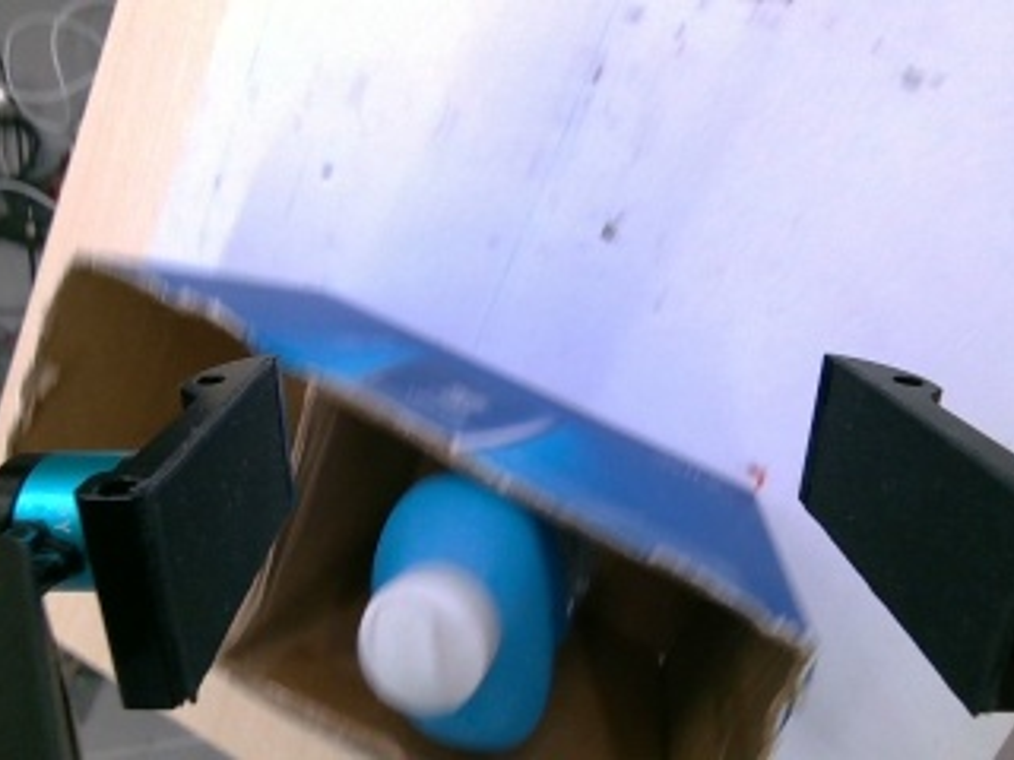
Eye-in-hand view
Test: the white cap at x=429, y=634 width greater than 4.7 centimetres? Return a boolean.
false
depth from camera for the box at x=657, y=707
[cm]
~29.2 centimetres
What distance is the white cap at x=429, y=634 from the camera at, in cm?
~15.9 centimetres
